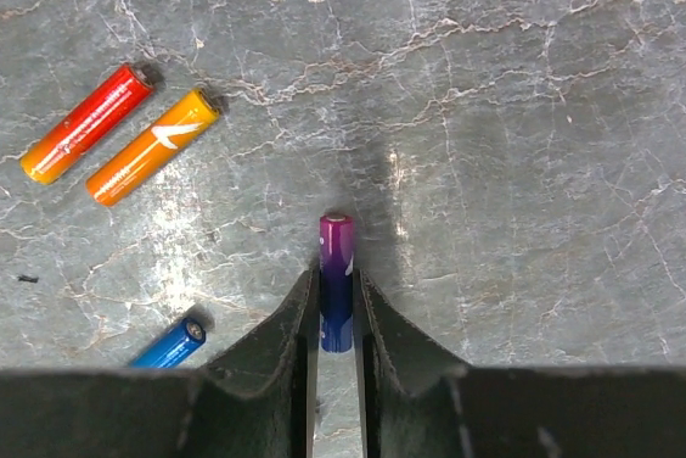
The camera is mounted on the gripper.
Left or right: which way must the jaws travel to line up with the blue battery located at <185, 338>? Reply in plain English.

The blue battery located at <185, 338> is positioned to the gripper's left.

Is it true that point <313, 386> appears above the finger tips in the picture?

No.

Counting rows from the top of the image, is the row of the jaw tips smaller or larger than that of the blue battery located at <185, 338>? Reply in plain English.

The row number is smaller for the jaw tips.

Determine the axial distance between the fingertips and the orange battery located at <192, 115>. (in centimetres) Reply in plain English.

For the fingertips to be even with the orange battery located at <192, 115>, the arm must advance 2.4 centimetres.

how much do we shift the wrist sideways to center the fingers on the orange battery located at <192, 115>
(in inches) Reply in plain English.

The left/right displacement of the orange battery located at <192, 115> relative to the tool tip is 1.5 inches left.

